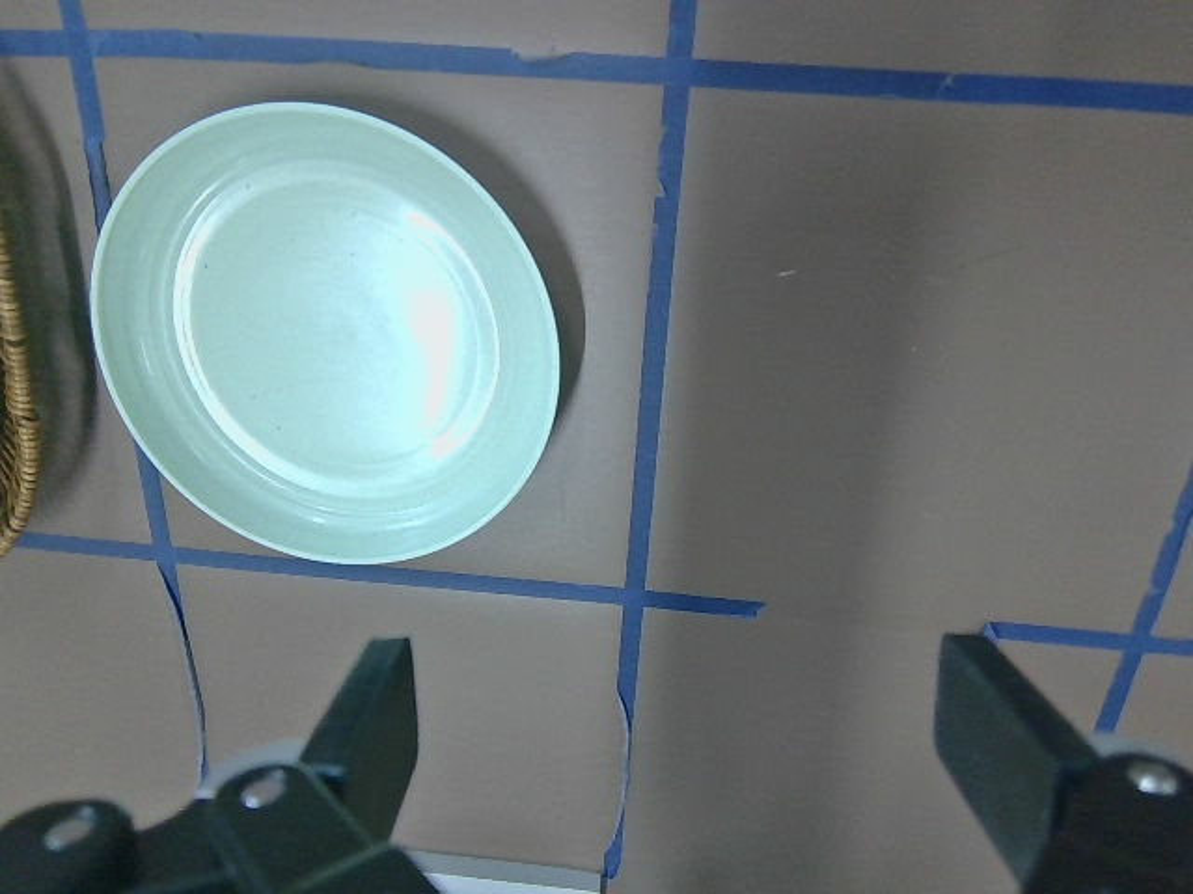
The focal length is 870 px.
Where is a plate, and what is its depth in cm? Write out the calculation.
Location: (325, 325)
Edges: (148, 157), (500, 509)
Span in the image = √((500 - 148)² + (509 - 157)²) = 498 px
True span ≈ 19.6 cm
Distance from the camera = focal length · true span / span in the image = 870 · 19.6 / 498 = 34.2 cm
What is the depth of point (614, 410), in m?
0.39
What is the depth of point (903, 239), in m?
0.35
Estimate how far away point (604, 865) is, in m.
0.50
